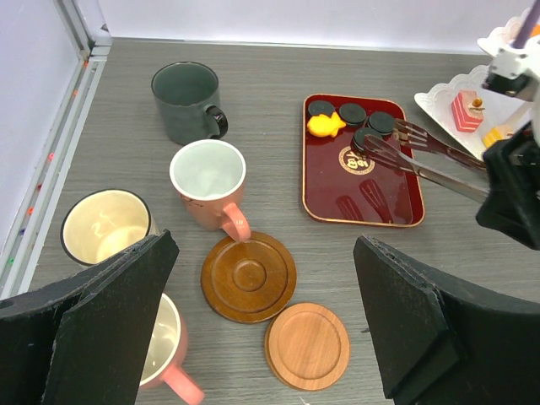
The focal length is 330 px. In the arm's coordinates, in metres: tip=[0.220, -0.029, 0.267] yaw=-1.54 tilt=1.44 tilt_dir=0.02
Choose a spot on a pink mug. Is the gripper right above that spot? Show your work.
Pink mug: at (207, 169)
Where the gripper would land: (252, 342)
Error right in the image ≈ -0.060 m
Error up in the image ≈ 0.189 m
Image right, in the arm's axes = (cos(yaw), sin(yaw)) = (cos(-1.54), sin(-1.54)) = (0.031, -1.000)
Image up, in the arm's axes = (-sin(yaw), cos(yaw)) = (1.000, 0.031)
Move = error right × image right + error up × image up = -0.060 × (0.031, -1.000) + 0.189 × (1.000, 0.031) = (0.187, 0.066) m
New position = tip + move = (0.220, -0.029) + (0.187, 0.066) = (0.407, 0.037) m
Distance to move = √(0.187² + 0.066²) = 0.198 m
Lined up (within 0.02 m)? 0.198 ≥ 0.02, so no
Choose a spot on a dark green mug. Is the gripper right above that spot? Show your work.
Dark green mug: at (184, 86)
Where the gripper would land: (252, 342)
Error right in the image ≈ -0.108 m
Error up in the image ≈ 0.344 m
Image right, in the arm's axes = (cos(yaw), sin(yaw)) = (cos(-1.54), sin(-1.54)) = (0.031, -1.000)
Image up, in the arm's axes = (-sin(yaw), cos(yaw)) = (1.000, 0.031)
Move = error right × image right + error up × image up = -0.108 × (0.031, -1.000) + 0.344 × (1.000, 0.031) = (0.341, 0.119) m
New position = tip + move = (0.220, -0.029) + (0.341, 0.119) = (0.561, 0.090) m
Distance to move = √(0.341² + 0.119²) = 0.361 m
Lined up (within 0.02 m)? 0.361 ≥ 0.02, so no
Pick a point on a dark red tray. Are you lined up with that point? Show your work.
Dark red tray: at (348, 189)
Where the gripper would land: (252, 342)
Error right in the image ≈ 0.132 m
Error up in the image ≈ 0.205 m
Image right, in the arm's axes = (cos(yaw), sin(yaw)) = (cos(-1.54), sin(-1.54)) = (0.031, -1.000)
Image up, in the arm's axes = (-sin(yaw), cos(yaw)) = (1.000, 0.031)
Move = error right × image right + error up × image up = 0.132 × (0.031, -1.000) + 0.205 × (1.000, 0.031) = (0.209, -0.126) m
New position = tip + move = (0.220, -0.029) + (0.209, -0.126) = (0.429, -0.155) m
Distance to move = √(0.209² + (-0.126)²) = 0.244 m
Lined up (within 0.02 m)? 0.244 ≥ 0.02, so no
